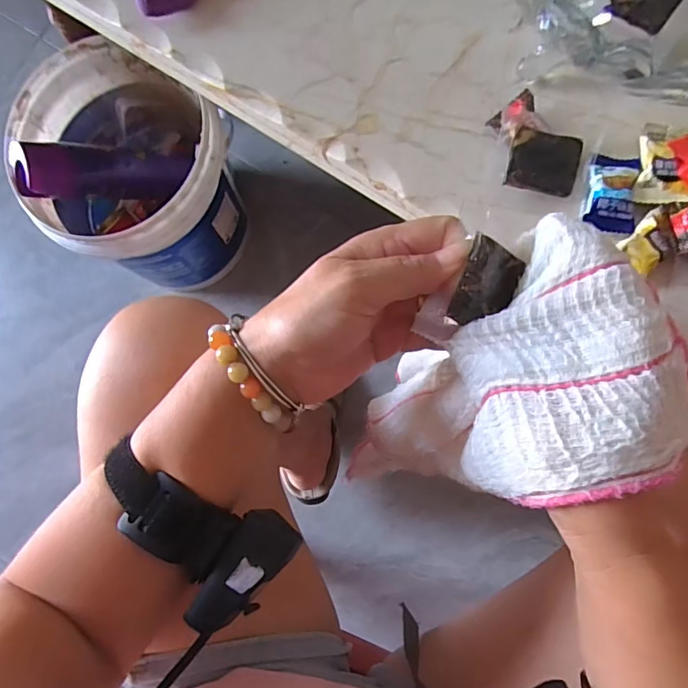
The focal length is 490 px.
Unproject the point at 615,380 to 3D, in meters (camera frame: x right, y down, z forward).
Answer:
(0.109, 0.016, 0.204)

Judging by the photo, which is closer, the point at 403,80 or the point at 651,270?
the point at 651,270

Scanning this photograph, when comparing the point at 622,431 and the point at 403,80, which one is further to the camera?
the point at 403,80

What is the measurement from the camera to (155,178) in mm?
672

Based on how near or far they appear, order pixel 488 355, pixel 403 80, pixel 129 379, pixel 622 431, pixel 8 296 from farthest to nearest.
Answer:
pixel 8 296 > pixel 403 80 > pixel 129 379 > pixel 488 355 > pixel 622 431

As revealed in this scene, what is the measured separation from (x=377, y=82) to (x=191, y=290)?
0.533 m

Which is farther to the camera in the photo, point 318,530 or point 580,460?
point 318,530

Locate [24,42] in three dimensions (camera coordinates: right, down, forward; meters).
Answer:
(-0.574, -0.532, 0.891)

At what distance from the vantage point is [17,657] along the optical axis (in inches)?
7.47

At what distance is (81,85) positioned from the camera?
25.40 inches

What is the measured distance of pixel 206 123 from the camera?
569 millimetres

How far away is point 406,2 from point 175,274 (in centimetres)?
47.5

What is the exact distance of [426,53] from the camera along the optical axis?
0.348m

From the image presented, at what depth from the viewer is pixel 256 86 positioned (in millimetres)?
350

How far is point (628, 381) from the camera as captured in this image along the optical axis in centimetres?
20.2

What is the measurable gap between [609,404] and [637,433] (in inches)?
0.58

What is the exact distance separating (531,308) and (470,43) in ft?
0.713

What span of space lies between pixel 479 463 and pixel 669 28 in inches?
10.30

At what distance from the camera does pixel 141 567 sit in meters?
0.239

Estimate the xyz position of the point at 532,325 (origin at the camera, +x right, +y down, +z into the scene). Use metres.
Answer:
(0.082, -0.006, 0.222)

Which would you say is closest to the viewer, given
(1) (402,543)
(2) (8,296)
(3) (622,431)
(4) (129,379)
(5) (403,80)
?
(3) (622,431)

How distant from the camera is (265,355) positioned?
232 mm

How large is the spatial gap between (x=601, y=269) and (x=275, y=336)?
0.144m
